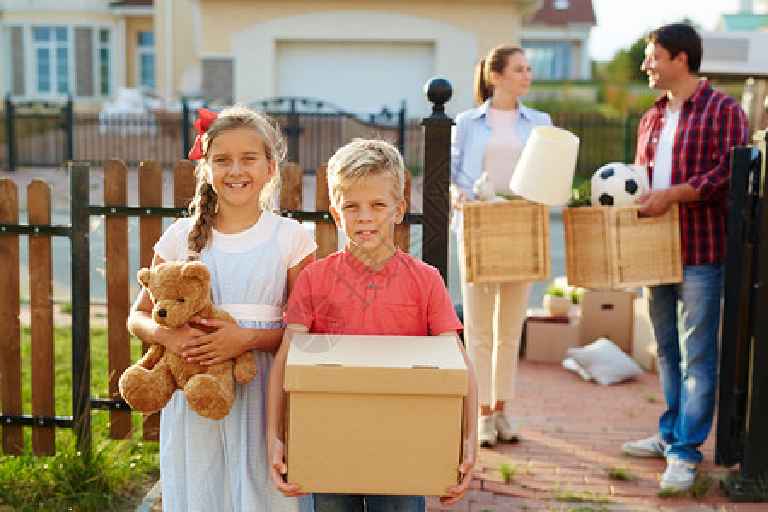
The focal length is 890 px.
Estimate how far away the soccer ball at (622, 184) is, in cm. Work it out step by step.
Endpoints: (589, 184), (648, 184)
True size ≈ 27.6 cm
Size in the image = 648 - 589 = 59 px
Distance = focal length · true size / size in the image = 890 · 27.6 / 59 = 416.3 cm
